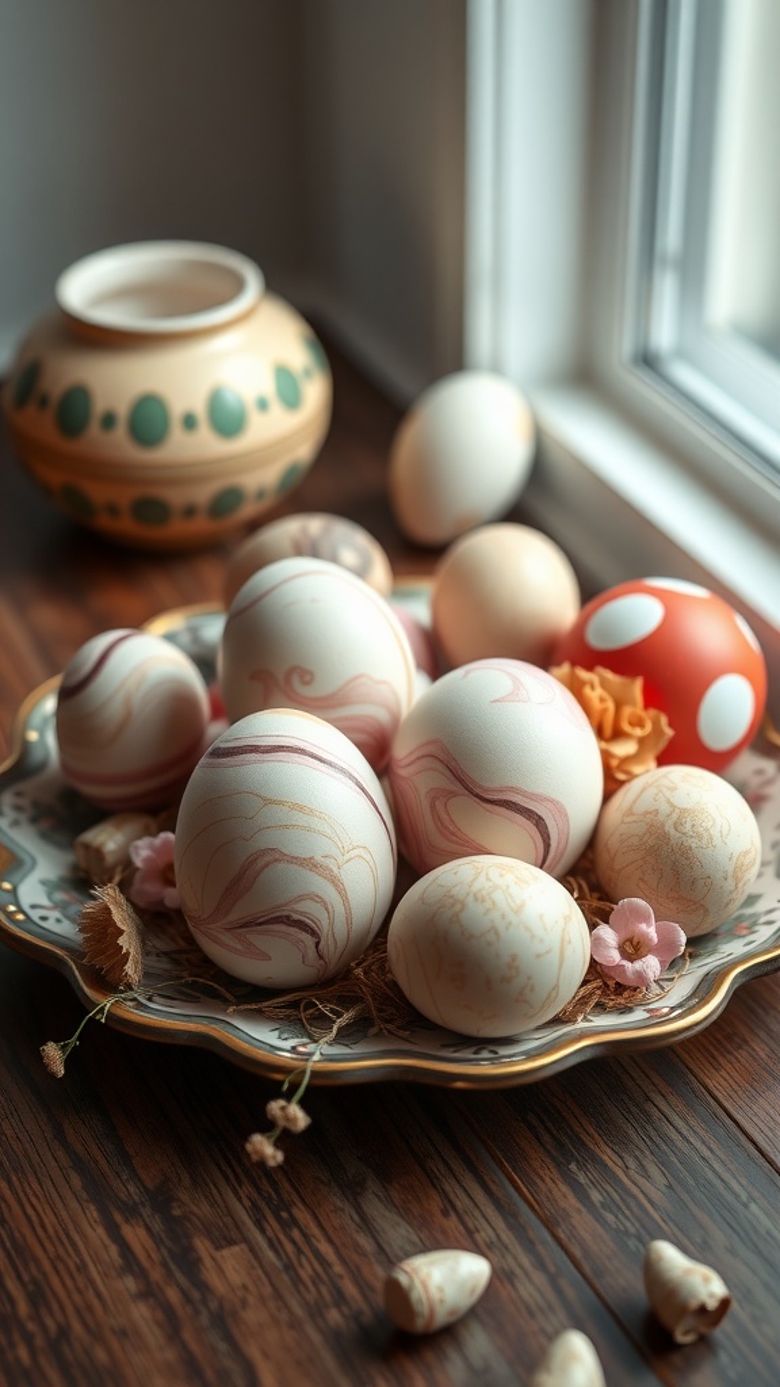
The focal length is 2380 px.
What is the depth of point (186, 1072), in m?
0.53
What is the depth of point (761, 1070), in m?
0.53
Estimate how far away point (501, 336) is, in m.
0.74
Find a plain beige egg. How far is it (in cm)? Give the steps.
Location: (459, 455)
Edges: (412, 538), (504, 378)
Size in the image = √((504 - 412)² + (538 - 378)²) = 185 px
Physical size ≈ 5.5 cm
Distance from the camera = focal length · physical size / size in the image = 2380 · 5.5 / 185 = 70.8 cm
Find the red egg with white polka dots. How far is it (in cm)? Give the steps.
Location: (679, 661)
Edges: (601, 592), (754, 732)
Size in the image = √((754 - 601)² + (732 - 592)²) = 207 px
Physical size ≈ 5.0 cm
Distance from the camera = focal length · physical size / size in the image = 2380 · 5.0 / 207 = 57.5 cm
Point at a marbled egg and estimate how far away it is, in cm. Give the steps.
Location: (283, 851)
Edges: (280, 709), (286, 986)
Size in the image = √((286 - 280)² + (986 - 709)²) = 277 px
Physical size ≈ 6.0 cm
Distance from the camera = focal length · physical size / size in the image = 2380 · 6.0 / 277 = 51.6 cm
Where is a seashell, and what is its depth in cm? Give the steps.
Location: (435, 1288)
Edges: (387, 1311), (489, 1263)
Size in the image = √((489 - 387)² + (1311 - 1263)²) = 113 px
Physical size ≈ 2.2 cm
Distance from the camera = focal length · physical size / size in the image = 2380 · 2.2 / 113 = 46.3 cm
